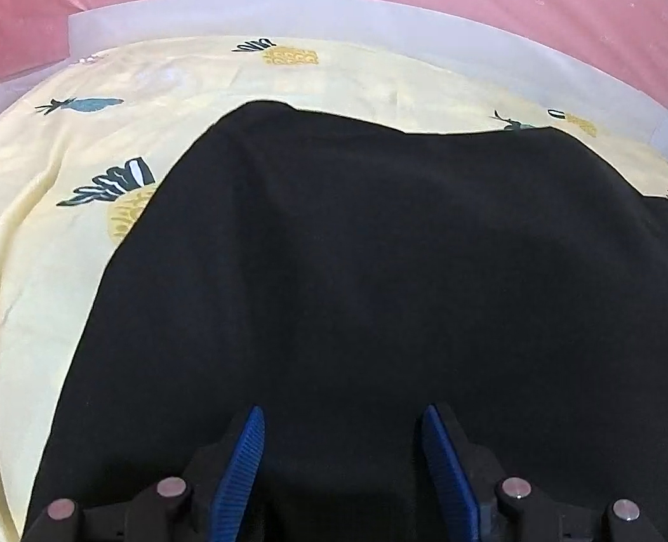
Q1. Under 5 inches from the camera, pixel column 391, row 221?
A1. no

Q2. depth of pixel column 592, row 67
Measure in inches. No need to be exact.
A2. 31 inches

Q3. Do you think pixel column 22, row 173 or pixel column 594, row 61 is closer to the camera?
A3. pixel column 22, row 173

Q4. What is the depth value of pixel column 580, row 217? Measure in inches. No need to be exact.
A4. 8 inches

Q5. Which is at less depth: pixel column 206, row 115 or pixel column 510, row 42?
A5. pixel column 206, row 115

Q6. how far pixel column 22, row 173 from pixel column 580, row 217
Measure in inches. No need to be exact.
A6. 20 inches

